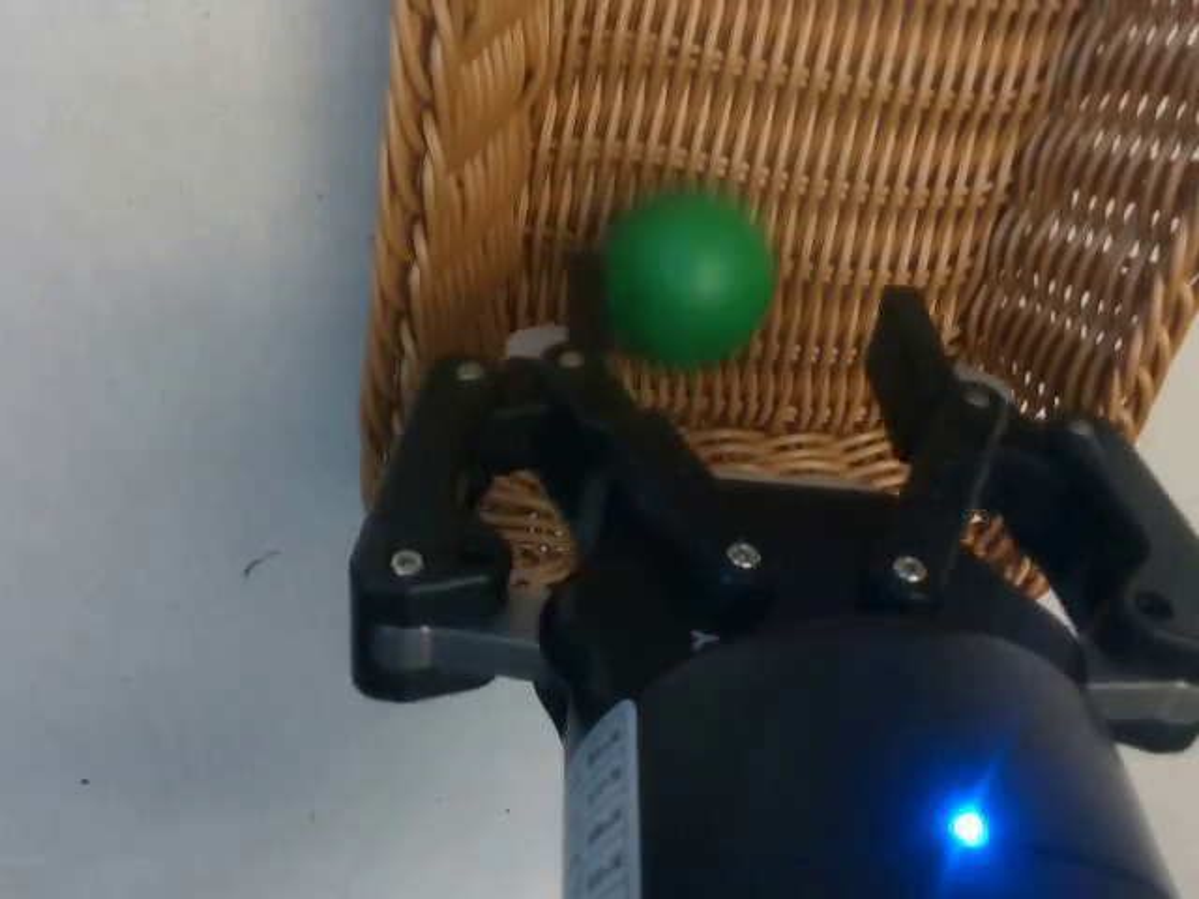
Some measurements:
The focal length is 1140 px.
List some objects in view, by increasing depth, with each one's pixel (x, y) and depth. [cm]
1. green ball: [690, 278], 26.1 cm
2. brown wicker basket: [1031, 167], 29.8 cm

